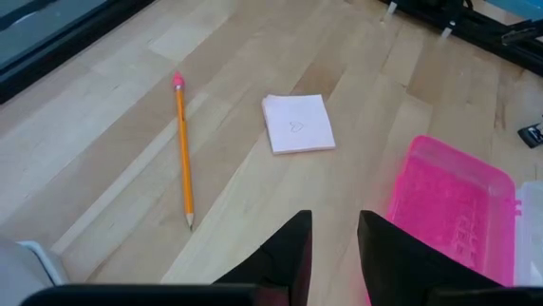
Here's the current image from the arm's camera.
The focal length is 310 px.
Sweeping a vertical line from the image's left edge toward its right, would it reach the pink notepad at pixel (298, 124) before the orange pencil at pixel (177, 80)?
no
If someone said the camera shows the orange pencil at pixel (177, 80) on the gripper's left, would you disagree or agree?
agree
